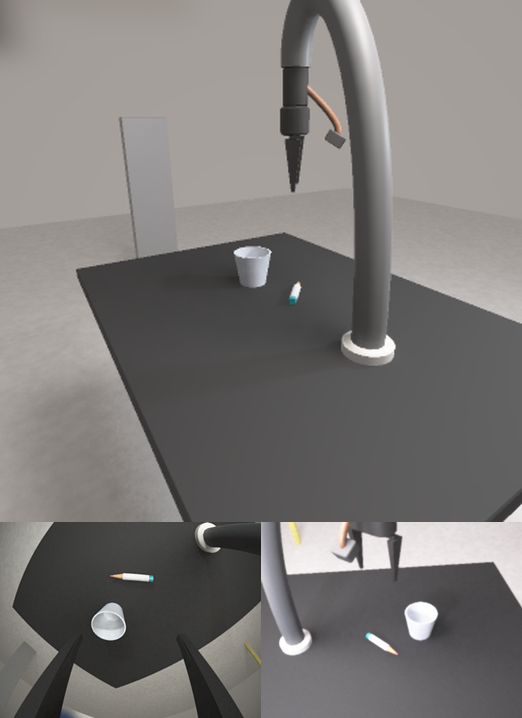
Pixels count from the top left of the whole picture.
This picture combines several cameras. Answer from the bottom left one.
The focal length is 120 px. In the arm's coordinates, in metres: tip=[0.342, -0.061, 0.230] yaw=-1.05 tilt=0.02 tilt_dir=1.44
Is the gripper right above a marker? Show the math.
Marker: pixel (134, 577)
Where the gripper would land: (131, 580)
Offset right in the image ≈ 0.008 m
Offset up in the image ≈ 0.008 m
Image right, in the arm's axes = (cos(yaw), sin(yaw)) = (cos(-1.05), sin(-1.05)) = (0.498, -0.867)
Image up, in the arm's axes = (-sin(yaw), cos(yaw)) = (0.867, 0.498)
Move = offset right · image right + offset up · image up = 0.008 · (0.498, -0.867) + 0.008 · (0.867, 0.498) = (0.011, -0.003) m
Target = tip + move = (0.342, -0.061) + (0.011, -0.003) = (0.353, -0.064) m
Length of the move = √(0.011² + (-0.003)²) = 0.011 m
Lined up (within 0.02 m)? 0.011 < 0.02, so yes
